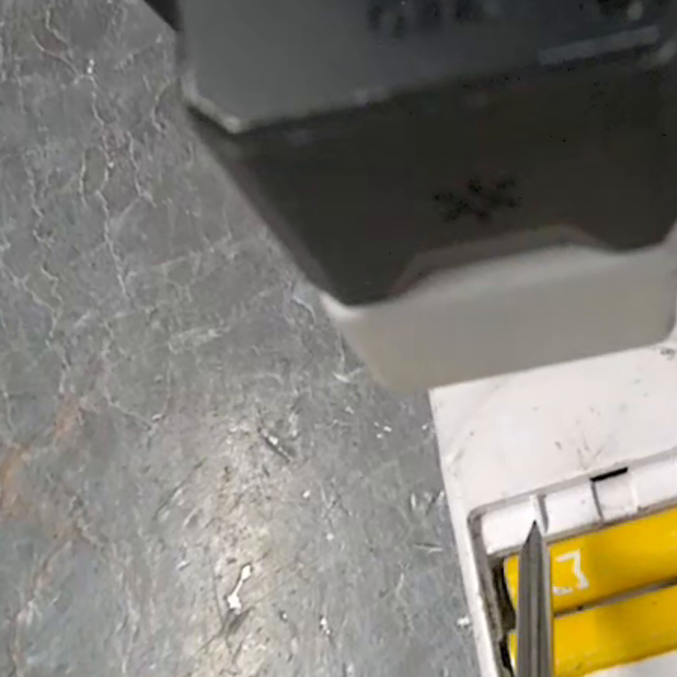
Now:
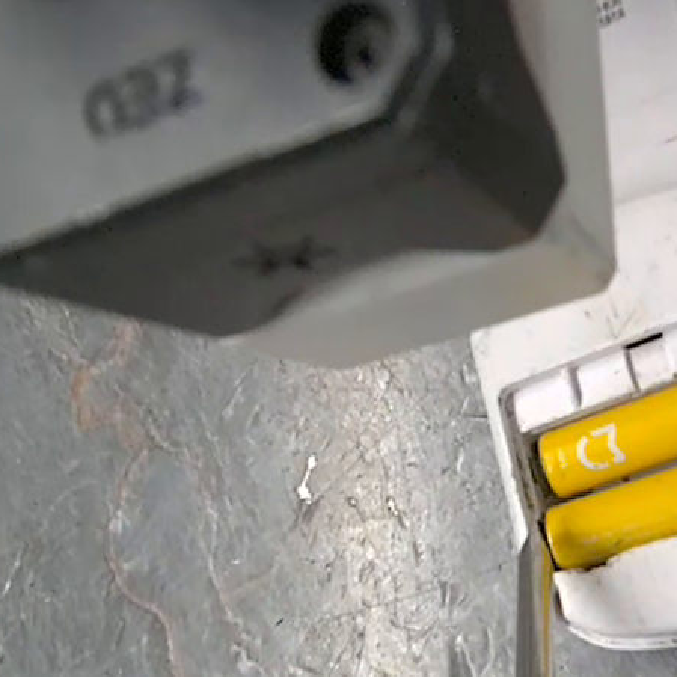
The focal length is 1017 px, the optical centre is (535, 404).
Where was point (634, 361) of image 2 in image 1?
[599, 492]
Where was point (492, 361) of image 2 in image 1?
[464, 481]
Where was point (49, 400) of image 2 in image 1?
out of view
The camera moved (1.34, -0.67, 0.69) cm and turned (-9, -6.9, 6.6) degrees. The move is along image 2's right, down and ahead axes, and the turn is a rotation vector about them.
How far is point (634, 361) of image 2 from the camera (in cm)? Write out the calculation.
In image 1: (599, 492)
Lens distortion: small, but non-square pixels can throw off triangulation
Estimated depth ≈ 15.9 cm
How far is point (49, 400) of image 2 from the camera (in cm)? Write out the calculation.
In image 1: out of view, so can't triangulate
Estimated depth ≈ 21.3 cm
